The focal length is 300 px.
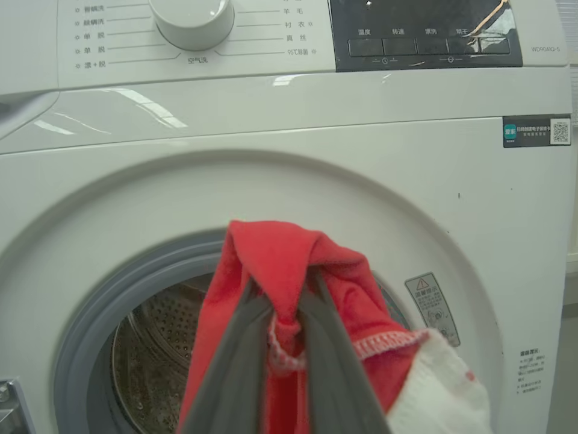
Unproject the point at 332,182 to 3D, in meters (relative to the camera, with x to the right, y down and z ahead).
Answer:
(0.033, -0.025, 0.222)

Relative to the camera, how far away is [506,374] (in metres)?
0.260

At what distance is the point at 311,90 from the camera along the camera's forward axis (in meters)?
0.210

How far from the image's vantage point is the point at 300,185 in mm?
221

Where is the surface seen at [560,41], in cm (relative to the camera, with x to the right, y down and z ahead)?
(22.5, -14.6, 23.1)

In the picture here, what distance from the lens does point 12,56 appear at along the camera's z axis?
0.625ft

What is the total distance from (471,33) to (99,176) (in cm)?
29.7

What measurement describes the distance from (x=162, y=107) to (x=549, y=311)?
357 mm

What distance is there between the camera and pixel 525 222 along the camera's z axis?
0.238m

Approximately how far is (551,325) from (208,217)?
0.312 m

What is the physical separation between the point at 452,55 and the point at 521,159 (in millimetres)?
99

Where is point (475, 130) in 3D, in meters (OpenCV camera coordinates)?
(0.145, -0.067, 0.226)

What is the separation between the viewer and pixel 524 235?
0.240 m

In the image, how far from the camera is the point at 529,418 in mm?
272

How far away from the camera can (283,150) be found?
0.665 ft

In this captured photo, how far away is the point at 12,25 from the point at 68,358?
250 mm

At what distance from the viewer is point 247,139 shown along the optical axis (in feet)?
0.654

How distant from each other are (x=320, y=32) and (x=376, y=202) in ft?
0.438
